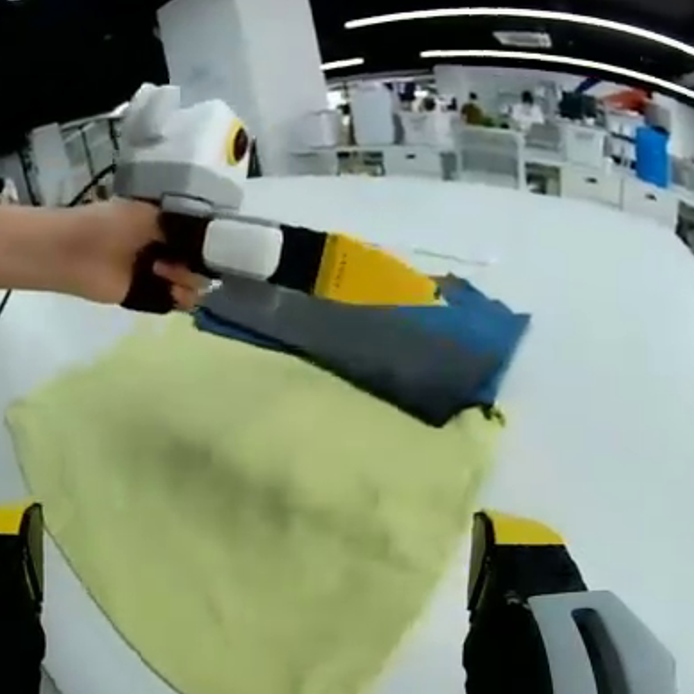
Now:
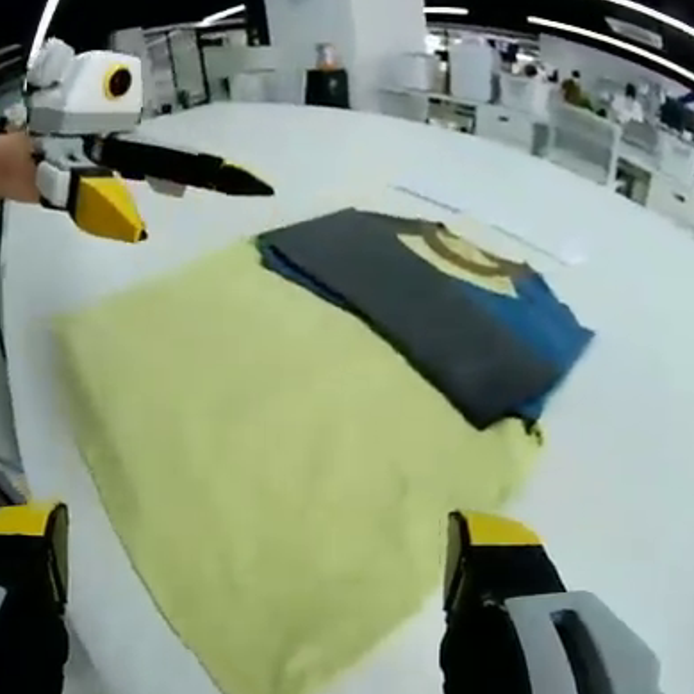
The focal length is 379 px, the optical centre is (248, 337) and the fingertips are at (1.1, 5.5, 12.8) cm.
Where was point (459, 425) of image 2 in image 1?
[416, 427]
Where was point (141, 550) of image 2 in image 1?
[121, 611]
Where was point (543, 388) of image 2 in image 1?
[488, 375]
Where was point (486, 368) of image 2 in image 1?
[428, 371]
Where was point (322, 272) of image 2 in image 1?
[254, 322]
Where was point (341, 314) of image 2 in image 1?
[278, 356]
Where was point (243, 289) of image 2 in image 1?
[183, 349]
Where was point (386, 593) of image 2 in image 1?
[385, 601]
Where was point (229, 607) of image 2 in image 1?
[222, 649]
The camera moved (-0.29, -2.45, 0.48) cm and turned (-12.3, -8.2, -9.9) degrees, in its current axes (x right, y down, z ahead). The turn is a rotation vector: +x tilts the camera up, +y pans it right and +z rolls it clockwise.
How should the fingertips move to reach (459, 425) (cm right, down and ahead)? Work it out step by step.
In image 1: (416, 427)
Lens distortion: noticeable, but triangulation still works here
Without the rotation = (416, 427) rotated by (12.3, 8.2, 9.9) degrees = (466, 381)
Shift in y = 381 - 425 = -44 px
Pixels from centre = 381 - 337 = 44 px
Depth = (focal length * move down - pixels from centre * move ahead) / shift = (379 * (-2.45) - 44 * 0.48) / (-44) = (-928.55 - 21.12) / (-44) = -949.67 / (-44) = 21.6 cm
Right of the camera ≈ 13.8 cm
Down from the camera ≈ 5.7 cm
From the fingertips = (right, down, depth) - fingertips = (13.8, 5.7, 21.6) - (1.1, 5.5, 12.8) = (12.7, 0.2, 8.8) cm
Would the fingertips close on that exact spot? no
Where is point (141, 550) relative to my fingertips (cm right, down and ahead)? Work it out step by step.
In image 1: (121, 611)
Lens distortion: too large to triangulate
Depth by eye ≈ 17.6 cm
Right of the camera ≈ -5.8 cm
Down from the camera ≈ 11.5 cm
From the fingertips = (right, down, depth) - fingertips = (-5.8, 11.5, 17.6) - (1.1, 5.5, 12.8) = (-6.9, 6.0, 4.8) cm
Would the fingertips close on that exact spot? no
